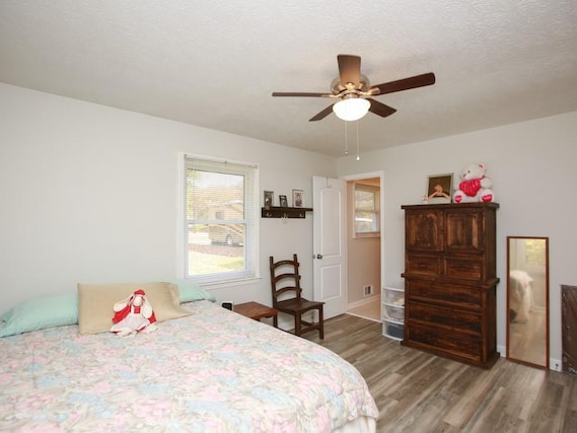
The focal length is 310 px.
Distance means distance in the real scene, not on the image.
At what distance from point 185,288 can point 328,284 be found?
2260 mm

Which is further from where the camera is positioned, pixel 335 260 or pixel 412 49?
pixel 335 260

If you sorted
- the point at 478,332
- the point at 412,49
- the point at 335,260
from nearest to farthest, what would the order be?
1. the point at 412,49
2. the point at 478,332
3. the point at 335,260

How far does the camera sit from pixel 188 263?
10.8 feet

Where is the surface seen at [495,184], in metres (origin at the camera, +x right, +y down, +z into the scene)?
(2.26, -0.35, 3.34)

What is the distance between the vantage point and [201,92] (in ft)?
8.16

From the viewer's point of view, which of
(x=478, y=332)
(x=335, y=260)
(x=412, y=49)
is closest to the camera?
(x=412, y=49)

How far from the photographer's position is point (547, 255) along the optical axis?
9.87ft

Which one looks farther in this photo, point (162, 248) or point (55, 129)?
point (162, 248)

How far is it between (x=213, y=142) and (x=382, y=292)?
2.85m

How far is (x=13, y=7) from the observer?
59.6 inches

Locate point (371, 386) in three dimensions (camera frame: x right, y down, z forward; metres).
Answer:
(0.72, 1.48, 2.66)

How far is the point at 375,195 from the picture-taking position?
5.72 metres

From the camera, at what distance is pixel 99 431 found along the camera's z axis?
1.09 metres

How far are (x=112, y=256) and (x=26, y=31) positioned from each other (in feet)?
5.78

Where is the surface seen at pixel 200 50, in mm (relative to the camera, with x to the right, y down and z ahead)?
(-536, -1011, 1871)

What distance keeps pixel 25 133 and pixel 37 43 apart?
932 millimetres

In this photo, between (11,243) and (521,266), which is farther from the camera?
(521,266)

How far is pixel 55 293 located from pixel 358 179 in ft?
13.2

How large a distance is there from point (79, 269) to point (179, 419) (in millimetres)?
2037

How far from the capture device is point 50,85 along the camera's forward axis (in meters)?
2.38

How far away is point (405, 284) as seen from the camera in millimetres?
3543

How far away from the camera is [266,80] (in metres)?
2.26
